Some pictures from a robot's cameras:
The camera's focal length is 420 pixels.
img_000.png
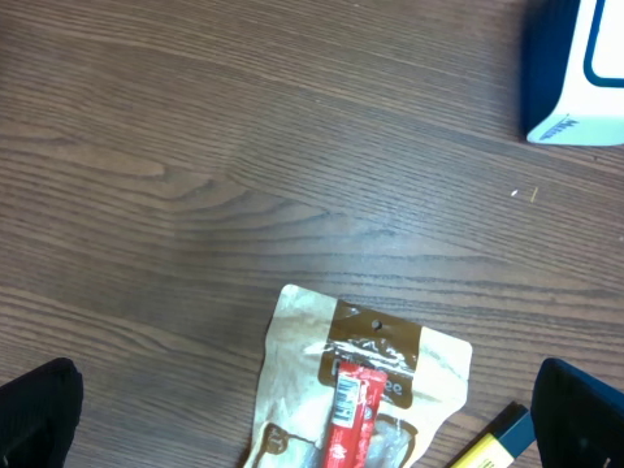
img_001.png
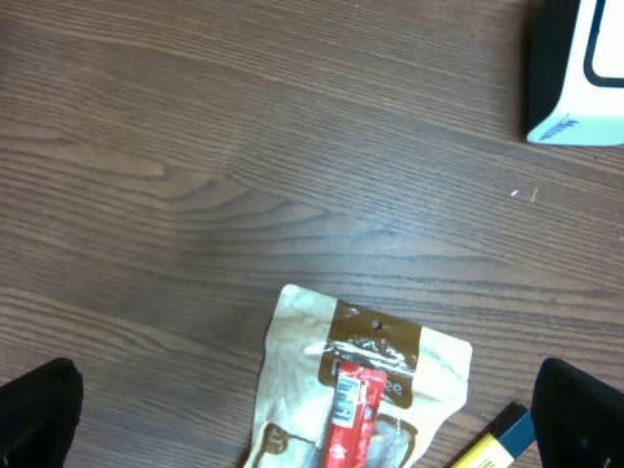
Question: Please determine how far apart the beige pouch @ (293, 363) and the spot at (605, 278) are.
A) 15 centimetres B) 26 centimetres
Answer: B

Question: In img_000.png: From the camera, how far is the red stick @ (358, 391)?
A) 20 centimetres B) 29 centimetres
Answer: B

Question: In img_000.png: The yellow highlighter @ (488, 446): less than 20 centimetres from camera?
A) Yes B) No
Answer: B

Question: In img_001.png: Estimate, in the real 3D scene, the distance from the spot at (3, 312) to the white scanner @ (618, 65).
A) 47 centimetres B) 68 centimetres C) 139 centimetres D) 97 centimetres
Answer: A

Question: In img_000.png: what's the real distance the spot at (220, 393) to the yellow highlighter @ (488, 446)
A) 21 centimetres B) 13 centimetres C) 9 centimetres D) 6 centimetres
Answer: A

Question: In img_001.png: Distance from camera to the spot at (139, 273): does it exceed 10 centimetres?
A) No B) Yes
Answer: B

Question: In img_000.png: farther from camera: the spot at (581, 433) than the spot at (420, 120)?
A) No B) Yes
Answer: A

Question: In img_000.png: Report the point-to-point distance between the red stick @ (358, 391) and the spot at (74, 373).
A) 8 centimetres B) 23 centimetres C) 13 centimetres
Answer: B

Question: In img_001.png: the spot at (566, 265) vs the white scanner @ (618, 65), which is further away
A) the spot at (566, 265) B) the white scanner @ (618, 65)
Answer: A

